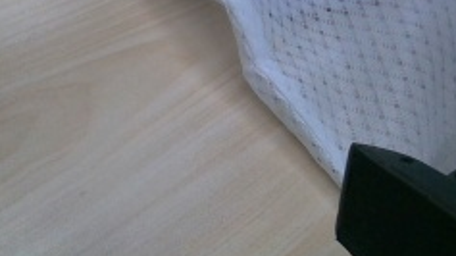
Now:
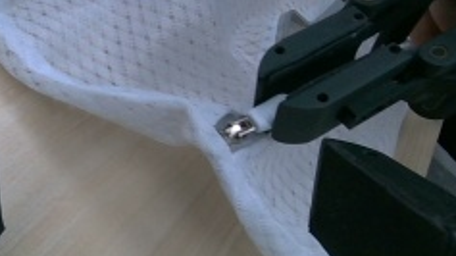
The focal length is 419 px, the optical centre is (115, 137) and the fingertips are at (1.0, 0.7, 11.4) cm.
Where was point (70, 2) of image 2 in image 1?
[325, 45]
